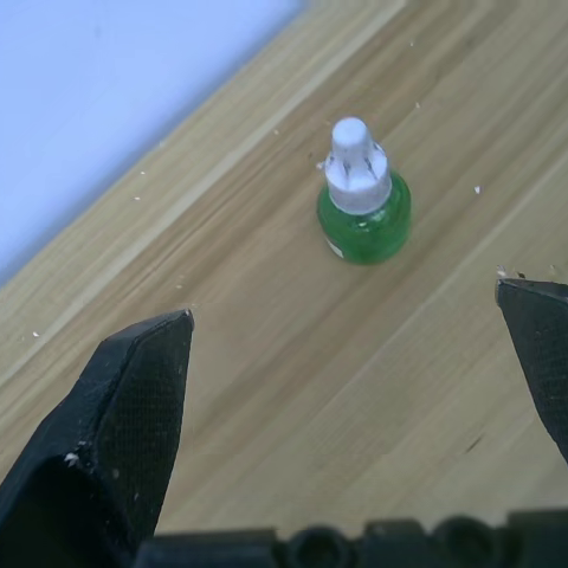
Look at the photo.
Q1. How far do you reckon the white cap at (357, 172) is from the bottle at (366, 198)? [cm] Use a full sentence.
A1. The white cap at (357, 172) and the bottle at (366, 198) are 1.3 cm apart.

Q2. the white cap at (357, 172) how wide
[cm] Use a full sentence.
A2. In reality, the white cap at (357, 172) is 2.5 cm wide.

Q3. Distance of the white cap at (357, 172) from the lens? [cm] Use a full sentence.
A3. From the look of it, the white cap at (357, 172) is 18.4 cm from the camera.

Q4. how long is the white cap at (357, 172) actually, not in the image
[cm] Use a full sentence.
A4. Based on the photo, the length of the white cap at (357, 172) is estimated at 4.0 cm.

